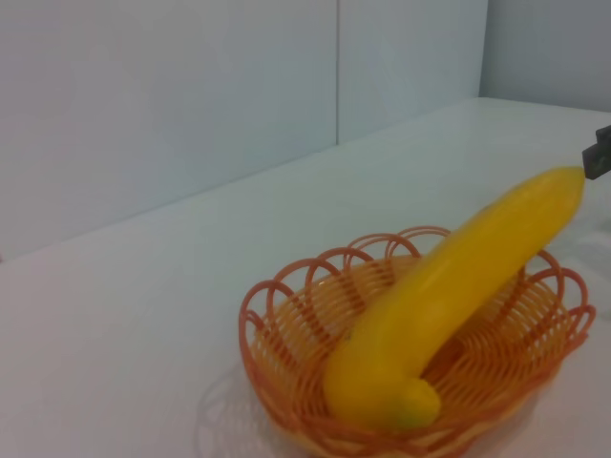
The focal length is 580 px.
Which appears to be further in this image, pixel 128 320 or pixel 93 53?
pixel 93 53

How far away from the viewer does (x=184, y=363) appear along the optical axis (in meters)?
0.303

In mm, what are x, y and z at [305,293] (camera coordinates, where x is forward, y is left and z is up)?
(284, -3, -30)

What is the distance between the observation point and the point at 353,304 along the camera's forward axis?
300 millimetres

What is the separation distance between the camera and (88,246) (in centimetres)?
43.8

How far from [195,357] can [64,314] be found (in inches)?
3.84

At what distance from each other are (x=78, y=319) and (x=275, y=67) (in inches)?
12.76

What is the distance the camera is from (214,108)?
52.2 centimetres

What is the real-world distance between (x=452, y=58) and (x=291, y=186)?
414 millimetres

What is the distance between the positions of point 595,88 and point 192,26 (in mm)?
618

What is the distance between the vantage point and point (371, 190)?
539 mm

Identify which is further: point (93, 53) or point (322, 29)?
point (322, 29)

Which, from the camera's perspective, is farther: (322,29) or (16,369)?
(322,29)

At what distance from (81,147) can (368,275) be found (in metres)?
0.250

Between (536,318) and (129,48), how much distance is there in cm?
34.1

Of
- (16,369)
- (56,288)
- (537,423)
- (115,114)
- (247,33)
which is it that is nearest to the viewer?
(537,423)

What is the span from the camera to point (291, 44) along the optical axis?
575 millimetres

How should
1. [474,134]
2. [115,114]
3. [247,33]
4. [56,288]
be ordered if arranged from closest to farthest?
[56,288]
[115,114]
[247,33]
[474,134]

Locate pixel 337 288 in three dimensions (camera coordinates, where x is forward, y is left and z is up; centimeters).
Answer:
(29.6, -2.0, -2.9)

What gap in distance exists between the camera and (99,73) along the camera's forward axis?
430mm

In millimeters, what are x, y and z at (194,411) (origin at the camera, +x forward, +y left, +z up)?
(269, 48, -83)

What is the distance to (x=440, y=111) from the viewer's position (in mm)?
839

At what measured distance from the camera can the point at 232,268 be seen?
15.76 inches
